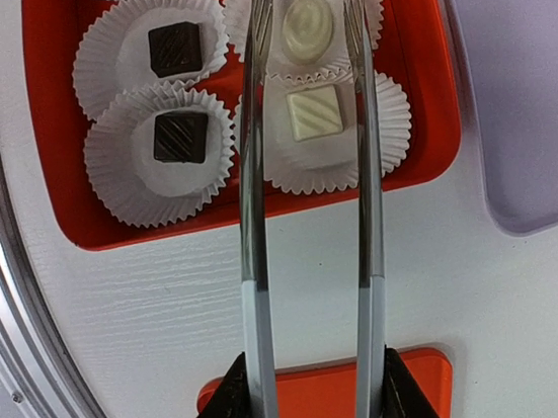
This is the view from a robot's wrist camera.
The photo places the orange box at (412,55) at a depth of 6 in.
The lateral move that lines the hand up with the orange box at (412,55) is 2 in right.
